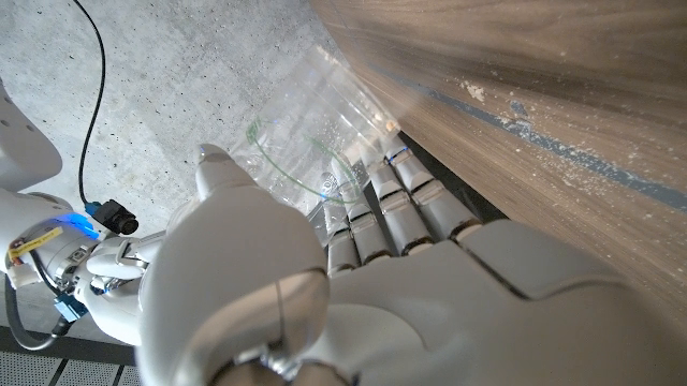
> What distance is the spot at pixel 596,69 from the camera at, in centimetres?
roughly 13.7 centimetres
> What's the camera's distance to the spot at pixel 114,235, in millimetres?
roughly 262 millimetres
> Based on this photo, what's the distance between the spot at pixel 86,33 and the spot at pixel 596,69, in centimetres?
roughly 90.9 centimetres
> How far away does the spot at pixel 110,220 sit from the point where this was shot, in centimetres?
roughly 27.0 centimetres
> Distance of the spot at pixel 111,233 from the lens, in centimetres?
roughly 26.2 centimetres
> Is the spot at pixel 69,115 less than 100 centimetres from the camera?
yes
